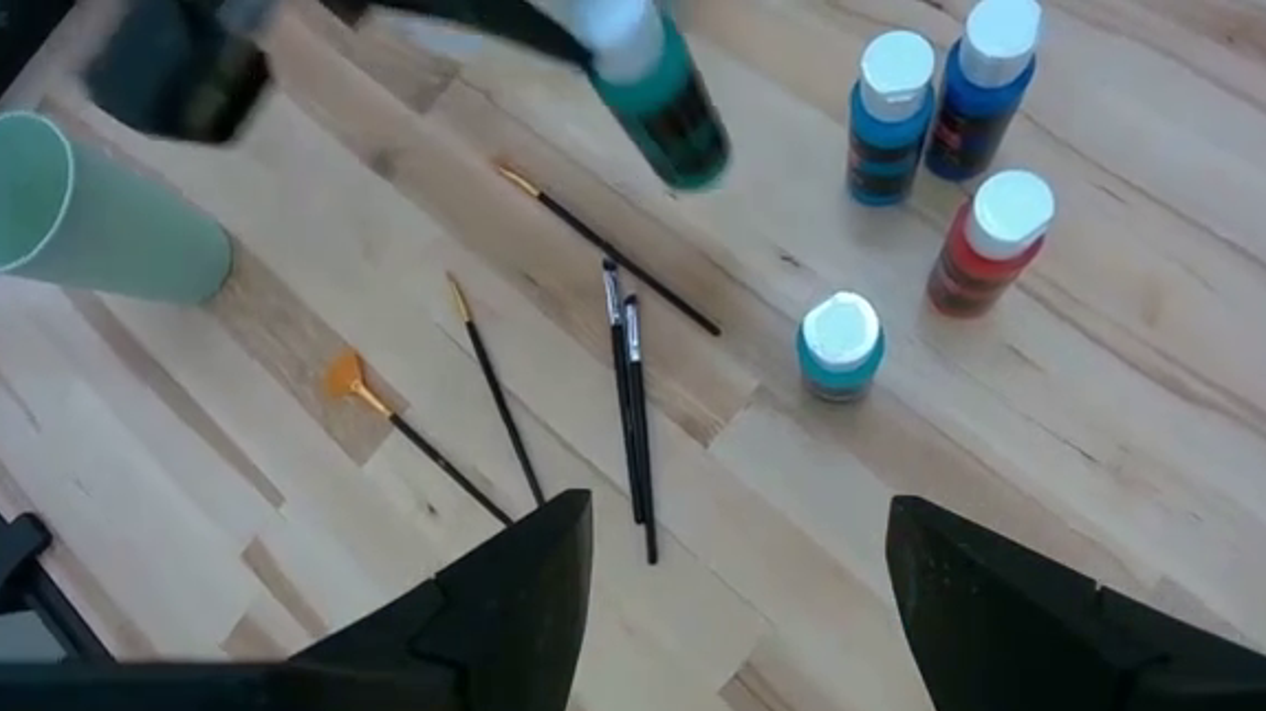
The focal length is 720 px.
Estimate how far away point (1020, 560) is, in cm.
8.1
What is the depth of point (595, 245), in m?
0.391
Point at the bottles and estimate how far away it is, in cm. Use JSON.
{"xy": [839, 348], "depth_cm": 25.7}
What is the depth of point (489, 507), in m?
0.382
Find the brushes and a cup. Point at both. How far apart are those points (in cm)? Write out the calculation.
Brushes: pixel (630, 408), depth ≈ 36.9 cm
Cup: pixel (93, 210), depth ≈ 35.0 cm
Offset in the image plane ≈ 28.3 cm
Depth offset = 36.9 − 35.0 = 1.9 cm
Straight-line distance = √(offset in the image plane² + depth offset²) = √(28.3² + 1.9²) = 28.4 cm
